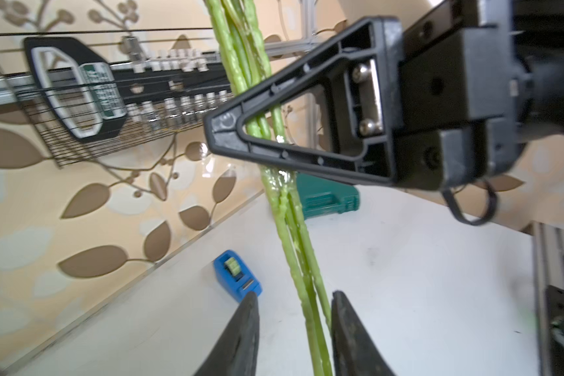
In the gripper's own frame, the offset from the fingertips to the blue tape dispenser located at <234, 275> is 0.13 m left, 0.30 m down and 0.27 m forward.
